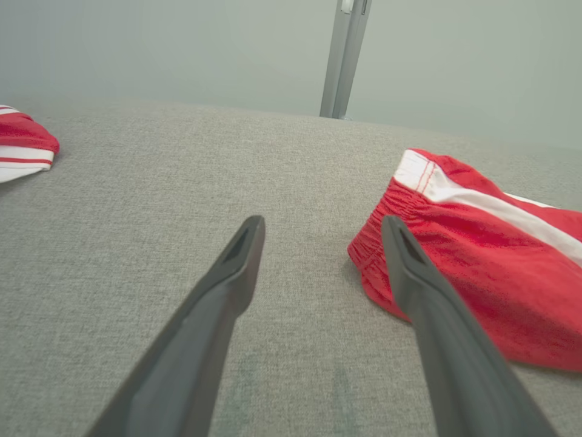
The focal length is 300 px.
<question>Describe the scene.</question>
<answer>Red fabric with white stripes lies on a grey textured surface at the right, and a similar piece shows at the left edge. The dark fingers of an open gripper reach in from the bottom. Behind the surface are a pale plain backdrop and a metal post.</answer>
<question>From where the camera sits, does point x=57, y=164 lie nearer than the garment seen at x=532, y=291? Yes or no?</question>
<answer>No</answer>
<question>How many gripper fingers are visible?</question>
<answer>There are two gripper fingers visible.</answer>
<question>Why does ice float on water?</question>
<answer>Ice floats because it is less dense than liquid water.</answer>
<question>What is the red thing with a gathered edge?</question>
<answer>A piece of clothing</answer>
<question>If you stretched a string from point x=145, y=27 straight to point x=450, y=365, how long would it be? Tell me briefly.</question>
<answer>Best guess: 73.2 cm.</answer>
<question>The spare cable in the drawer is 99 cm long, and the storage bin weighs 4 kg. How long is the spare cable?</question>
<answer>99 cm</answer>
